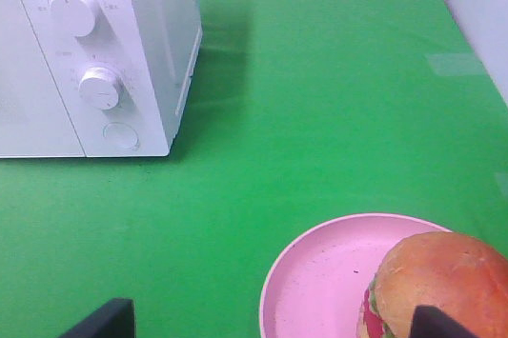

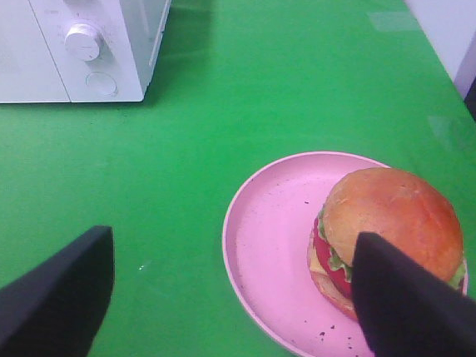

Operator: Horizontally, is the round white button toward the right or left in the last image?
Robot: Left.
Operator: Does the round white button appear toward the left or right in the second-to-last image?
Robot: Left.
